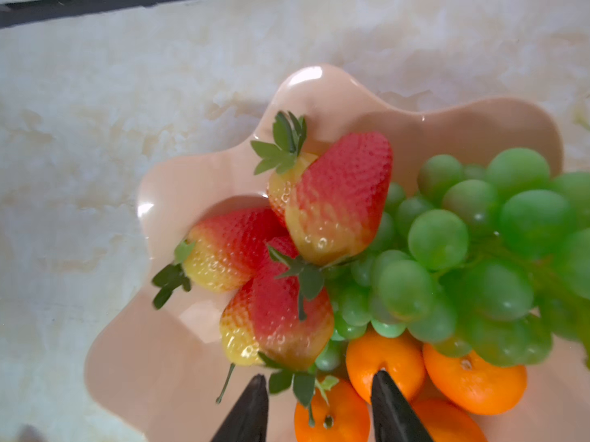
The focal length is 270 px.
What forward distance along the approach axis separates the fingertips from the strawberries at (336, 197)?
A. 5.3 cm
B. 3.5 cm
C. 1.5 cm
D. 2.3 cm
B
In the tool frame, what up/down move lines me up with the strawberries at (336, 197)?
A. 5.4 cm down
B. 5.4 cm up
B
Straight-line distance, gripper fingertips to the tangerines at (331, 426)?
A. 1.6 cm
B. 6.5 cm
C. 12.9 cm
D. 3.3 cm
B
